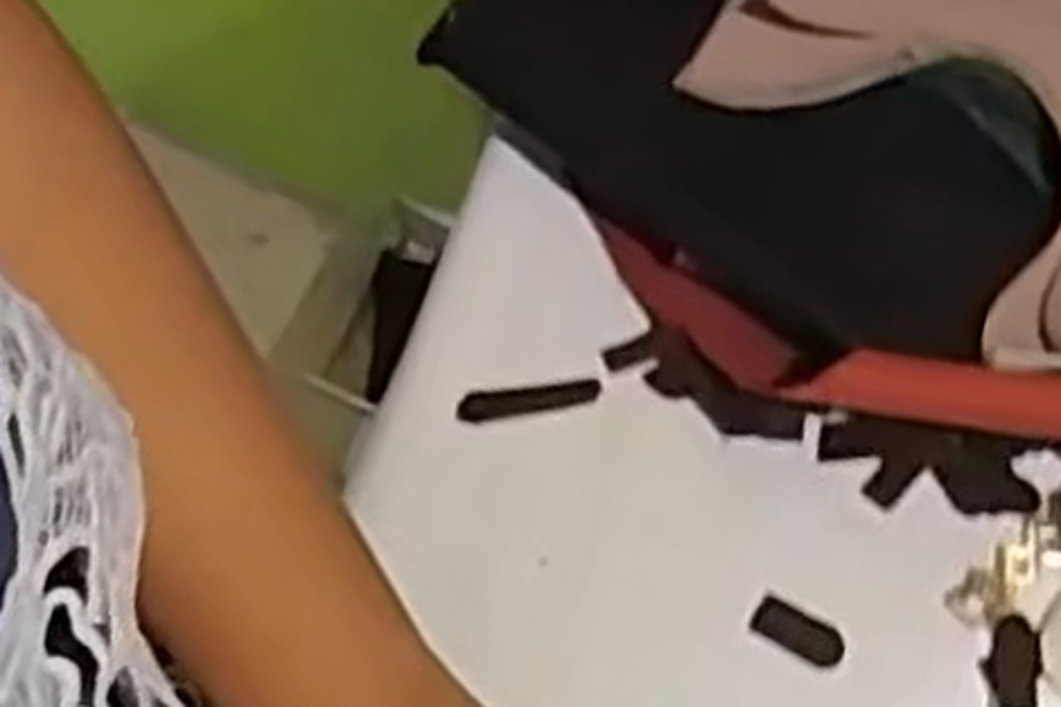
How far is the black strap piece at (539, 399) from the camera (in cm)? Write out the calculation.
Edges: (456, 411), (602, 394)
True size ≈ 4.4 cm
Apparent size = √((602 - 456)² + (411 - 394)²) = 147 px
Focal length ≈ 1670 px
Depth = focal length × true size / apparent size = 1670 × 4.4 / 147 = 50.0 cm
